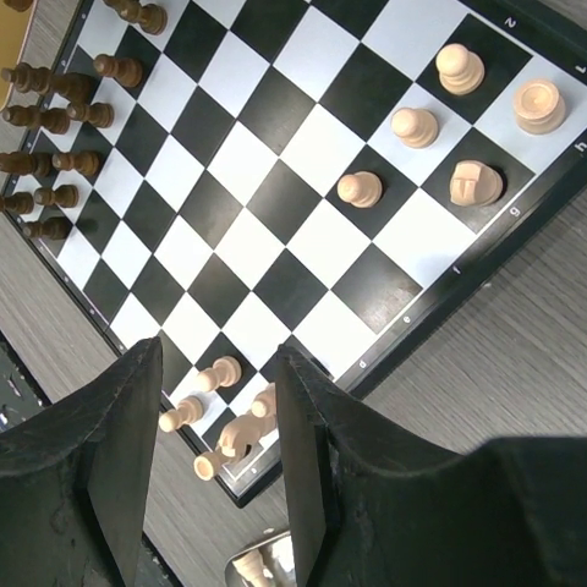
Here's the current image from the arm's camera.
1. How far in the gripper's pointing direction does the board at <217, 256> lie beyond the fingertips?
4.8 in forward.
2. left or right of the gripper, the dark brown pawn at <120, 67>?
The answer is left.
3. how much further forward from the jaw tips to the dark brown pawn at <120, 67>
8.1 in or so.
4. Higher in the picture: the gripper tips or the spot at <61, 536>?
The gripper tips are higher in the picture.
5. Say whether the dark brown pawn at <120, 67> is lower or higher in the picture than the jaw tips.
The dark brown pawn at <120, 67> is higher in the picture.
